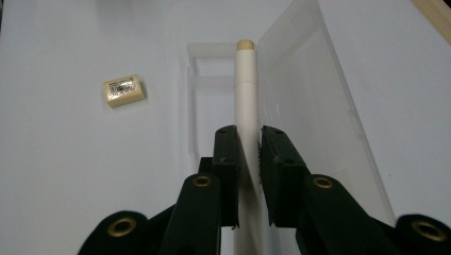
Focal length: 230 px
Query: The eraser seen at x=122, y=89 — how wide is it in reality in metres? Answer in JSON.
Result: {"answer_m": 0.032}
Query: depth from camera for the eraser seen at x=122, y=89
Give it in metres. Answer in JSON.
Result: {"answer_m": 0.213}
